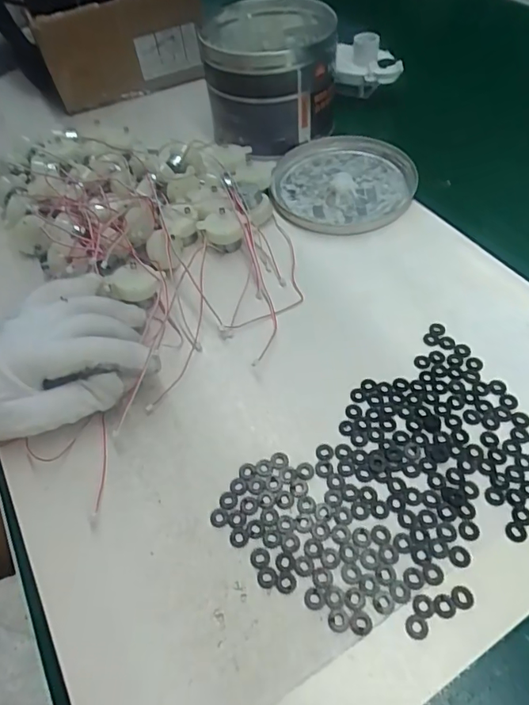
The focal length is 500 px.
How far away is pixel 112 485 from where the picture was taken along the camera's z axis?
0.997ft

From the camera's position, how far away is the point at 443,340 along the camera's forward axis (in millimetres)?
348

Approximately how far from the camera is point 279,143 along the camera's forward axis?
18.24 inches

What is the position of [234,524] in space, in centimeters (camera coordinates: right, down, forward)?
(-1.7, 9.7, 28.8)

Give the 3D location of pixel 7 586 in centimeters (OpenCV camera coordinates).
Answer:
(-20.3, 18.5, 40.1)

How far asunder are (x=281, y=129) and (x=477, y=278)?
0.751 ft

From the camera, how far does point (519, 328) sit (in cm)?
34.9

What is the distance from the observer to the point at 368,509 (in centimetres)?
28.6

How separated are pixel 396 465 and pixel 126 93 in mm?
498

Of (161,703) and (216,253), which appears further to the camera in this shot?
(216,253)

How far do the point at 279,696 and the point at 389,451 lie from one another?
5.42 inches

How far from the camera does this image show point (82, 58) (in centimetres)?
50.7

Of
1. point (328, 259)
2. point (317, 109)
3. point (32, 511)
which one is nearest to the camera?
point (32, 511)

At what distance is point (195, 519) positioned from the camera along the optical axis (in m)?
0.290

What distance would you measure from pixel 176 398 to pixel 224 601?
0.128 m

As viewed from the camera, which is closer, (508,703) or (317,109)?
(508,703)

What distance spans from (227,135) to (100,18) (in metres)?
0.178

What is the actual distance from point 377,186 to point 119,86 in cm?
31.2

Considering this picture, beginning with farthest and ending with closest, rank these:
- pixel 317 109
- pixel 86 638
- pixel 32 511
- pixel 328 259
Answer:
pixel 317 109 > pixel 328 259 > pixel 32 511 > pixel 86 638

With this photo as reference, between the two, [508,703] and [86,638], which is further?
[86,638]

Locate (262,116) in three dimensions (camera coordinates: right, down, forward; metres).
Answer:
(-0.002, -0.216, 0.451)

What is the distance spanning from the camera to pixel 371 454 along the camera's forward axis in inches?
12.02

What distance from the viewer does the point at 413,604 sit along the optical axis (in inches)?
10.15
